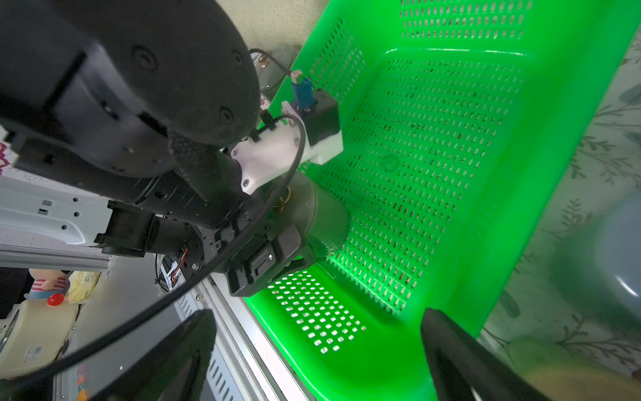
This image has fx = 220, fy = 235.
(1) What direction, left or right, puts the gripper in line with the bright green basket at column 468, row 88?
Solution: Right
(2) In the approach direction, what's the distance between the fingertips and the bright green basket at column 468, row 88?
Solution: 21.8 centimetres
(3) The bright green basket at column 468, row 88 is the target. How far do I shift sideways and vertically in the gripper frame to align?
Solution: Right 17.0 centimetres, up 7.7 centimetres
